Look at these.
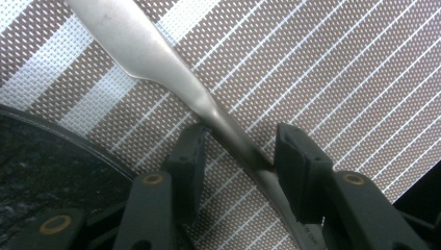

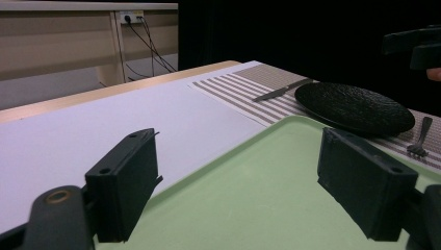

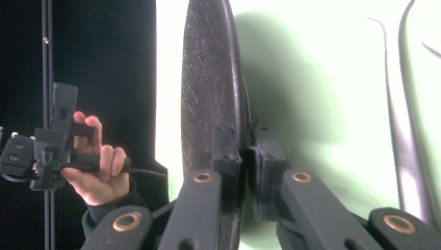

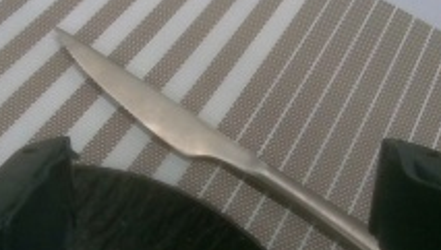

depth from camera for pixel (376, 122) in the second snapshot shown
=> That's 40.5 centimeters.
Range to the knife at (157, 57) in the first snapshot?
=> Roughly 7.9 centimeters.
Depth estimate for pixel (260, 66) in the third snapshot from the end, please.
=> Its depth is about 68.3 centimeters.
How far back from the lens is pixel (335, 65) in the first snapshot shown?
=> I'd estimate 11.1 centimeters.
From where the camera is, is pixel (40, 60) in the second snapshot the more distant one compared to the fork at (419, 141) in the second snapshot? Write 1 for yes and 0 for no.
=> 1
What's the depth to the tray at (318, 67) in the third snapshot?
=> Approximately 11.3 centimeters.
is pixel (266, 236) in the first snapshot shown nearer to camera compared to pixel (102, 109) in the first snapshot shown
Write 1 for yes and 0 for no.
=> 0
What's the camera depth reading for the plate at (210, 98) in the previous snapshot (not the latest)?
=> Somewhere near 17.3 centimeters.
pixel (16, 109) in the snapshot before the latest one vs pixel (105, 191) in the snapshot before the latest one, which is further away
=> That's pixel (16, 109) in the snapshot before the latest one.
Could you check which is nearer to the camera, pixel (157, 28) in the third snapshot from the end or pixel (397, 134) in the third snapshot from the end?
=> pixel (397, 134) in the third snapshot from the end
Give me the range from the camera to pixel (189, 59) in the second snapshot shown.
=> It's about 141.8 centimeters away.
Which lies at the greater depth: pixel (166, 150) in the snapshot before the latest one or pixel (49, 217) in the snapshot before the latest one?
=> Pixel (49, 217) in the snapshot before the latest one is more distant.
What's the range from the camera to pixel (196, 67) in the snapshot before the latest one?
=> 19.2 centimeters.
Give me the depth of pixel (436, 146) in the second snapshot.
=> That's 37.1 centimeters.
